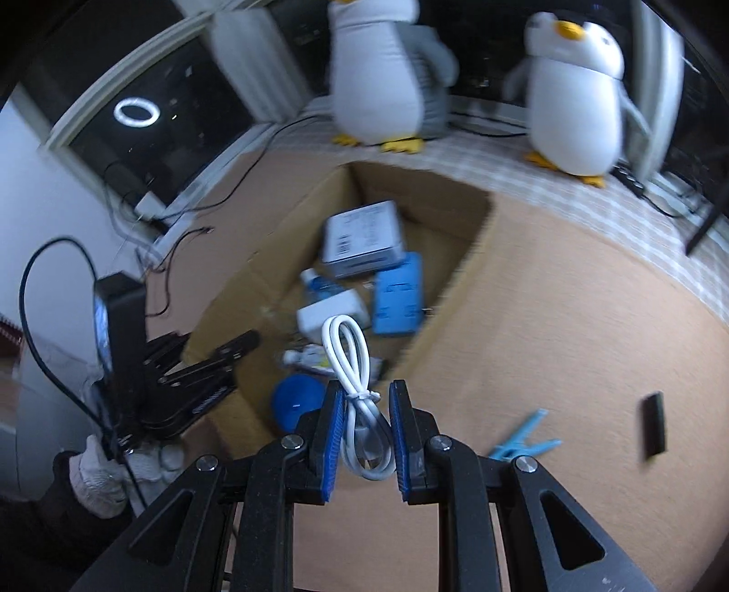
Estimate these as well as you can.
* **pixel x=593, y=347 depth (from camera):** 174 mm
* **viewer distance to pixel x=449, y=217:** 239 mm
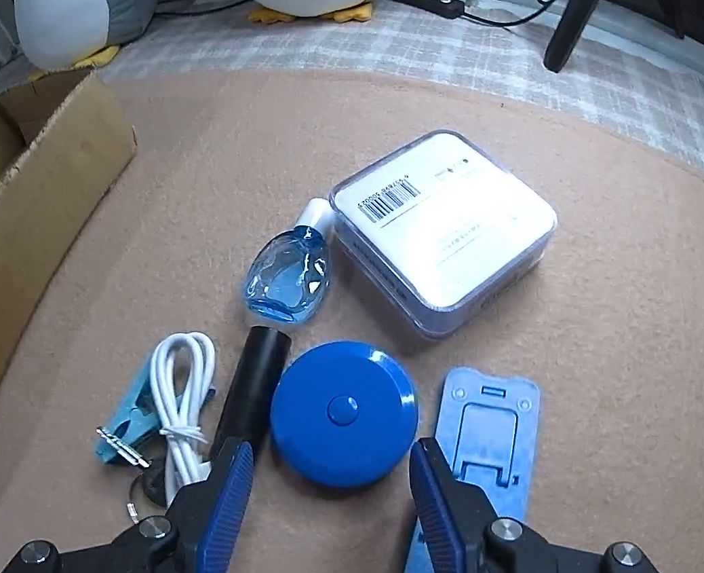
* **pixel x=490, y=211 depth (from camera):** 152 mm
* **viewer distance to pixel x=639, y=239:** 170 mm
